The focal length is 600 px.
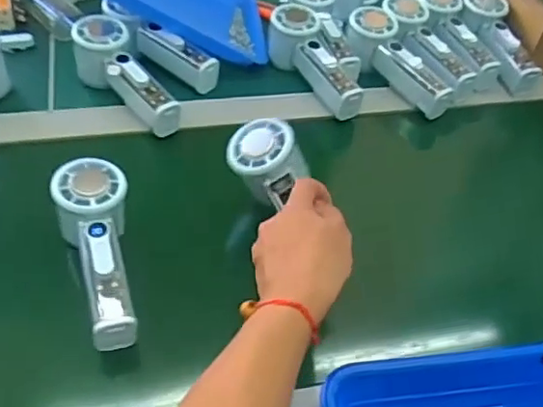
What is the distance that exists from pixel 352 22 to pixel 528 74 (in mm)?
208

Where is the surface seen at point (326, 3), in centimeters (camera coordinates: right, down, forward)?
(6.5, -23.7, 70.6)

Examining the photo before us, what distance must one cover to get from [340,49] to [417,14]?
103mm

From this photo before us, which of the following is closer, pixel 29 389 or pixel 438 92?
pixel 438 92

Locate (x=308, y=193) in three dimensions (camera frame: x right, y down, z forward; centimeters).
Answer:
(2.8, -0.8, 44.8)

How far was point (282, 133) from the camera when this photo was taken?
500 mm

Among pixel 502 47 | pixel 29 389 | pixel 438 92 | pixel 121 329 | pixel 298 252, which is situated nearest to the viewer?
pixel 298 252

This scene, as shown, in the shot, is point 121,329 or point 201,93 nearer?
point 121,329

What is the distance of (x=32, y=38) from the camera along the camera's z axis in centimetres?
67.9

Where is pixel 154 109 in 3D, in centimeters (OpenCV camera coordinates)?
(-11.4, -9.2, 58.2)

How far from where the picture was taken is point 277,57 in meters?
0.69

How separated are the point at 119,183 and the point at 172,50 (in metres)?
0.21

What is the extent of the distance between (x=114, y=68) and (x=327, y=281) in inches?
13.71

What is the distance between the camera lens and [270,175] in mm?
496

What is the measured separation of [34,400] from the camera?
4.100ft

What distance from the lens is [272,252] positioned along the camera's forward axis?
40.2 centimetres

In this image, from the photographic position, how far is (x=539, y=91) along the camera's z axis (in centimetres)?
70.2

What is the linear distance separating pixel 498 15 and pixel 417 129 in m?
0.18

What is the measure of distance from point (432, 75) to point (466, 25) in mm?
123

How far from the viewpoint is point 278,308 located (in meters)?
0.34

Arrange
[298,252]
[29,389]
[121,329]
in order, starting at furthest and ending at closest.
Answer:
[29,389] → [121,329] → [298,252]

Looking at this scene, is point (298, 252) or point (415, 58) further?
point (415, 58)

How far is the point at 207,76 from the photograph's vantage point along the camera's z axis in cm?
63.9
